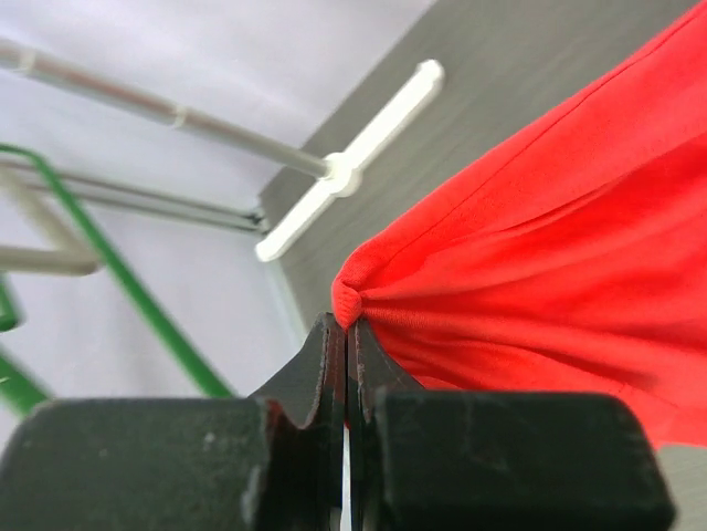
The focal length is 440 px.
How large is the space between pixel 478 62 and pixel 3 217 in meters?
0.56

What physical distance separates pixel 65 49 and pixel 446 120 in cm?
41.5

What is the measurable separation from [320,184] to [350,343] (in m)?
0.52

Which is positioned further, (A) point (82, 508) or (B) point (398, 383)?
(B) point (398, 383)

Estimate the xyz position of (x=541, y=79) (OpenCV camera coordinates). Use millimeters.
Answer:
(195, -196, 448)

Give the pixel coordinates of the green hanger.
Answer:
(134, 290)

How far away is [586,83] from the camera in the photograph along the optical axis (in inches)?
16.52

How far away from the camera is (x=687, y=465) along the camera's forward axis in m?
0.34

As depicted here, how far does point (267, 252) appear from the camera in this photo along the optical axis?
667mm

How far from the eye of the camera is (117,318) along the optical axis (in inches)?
20.09

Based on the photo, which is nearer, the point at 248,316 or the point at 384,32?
the point at 384,32

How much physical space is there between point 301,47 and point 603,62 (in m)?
0.34

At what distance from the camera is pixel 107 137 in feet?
1.78

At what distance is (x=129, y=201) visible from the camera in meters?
0.60

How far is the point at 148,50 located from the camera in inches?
18.45

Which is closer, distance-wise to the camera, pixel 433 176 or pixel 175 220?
pixel 433 176

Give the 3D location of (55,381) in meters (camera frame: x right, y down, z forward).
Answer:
(-0.298, 0.113, 0.428)

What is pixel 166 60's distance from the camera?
1.593 ft
